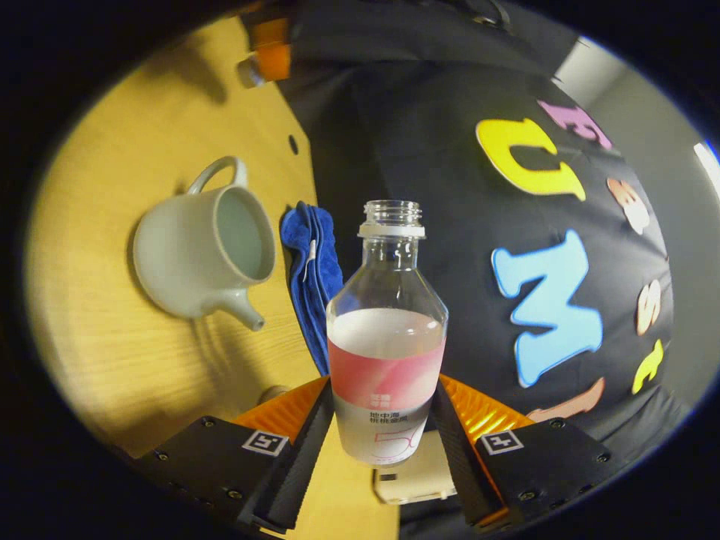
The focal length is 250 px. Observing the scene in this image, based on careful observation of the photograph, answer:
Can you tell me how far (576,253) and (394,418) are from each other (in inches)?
25.13

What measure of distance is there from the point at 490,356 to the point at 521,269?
0.230 meters

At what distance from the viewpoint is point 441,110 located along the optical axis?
0.521 metres

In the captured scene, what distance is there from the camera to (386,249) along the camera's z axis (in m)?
0.103

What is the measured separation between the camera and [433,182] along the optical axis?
51.2 centimetres

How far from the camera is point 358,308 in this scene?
9.9 cm

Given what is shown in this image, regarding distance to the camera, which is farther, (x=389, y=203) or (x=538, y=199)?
(x=538, y=199)

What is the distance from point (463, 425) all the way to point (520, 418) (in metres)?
0.027

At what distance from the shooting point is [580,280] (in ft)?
1.355

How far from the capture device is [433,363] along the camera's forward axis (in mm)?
98

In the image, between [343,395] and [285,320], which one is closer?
[343,395]

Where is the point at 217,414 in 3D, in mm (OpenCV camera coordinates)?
(-114, 123, 127)

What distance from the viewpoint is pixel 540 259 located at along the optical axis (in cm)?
43.9

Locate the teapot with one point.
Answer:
[201,259]

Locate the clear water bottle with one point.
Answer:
(387, 338)

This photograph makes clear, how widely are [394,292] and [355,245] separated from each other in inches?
16.85

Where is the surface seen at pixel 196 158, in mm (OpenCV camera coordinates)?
(-187, -142, 196)

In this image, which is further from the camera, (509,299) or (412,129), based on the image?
(412,129)

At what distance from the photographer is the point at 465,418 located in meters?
0.078
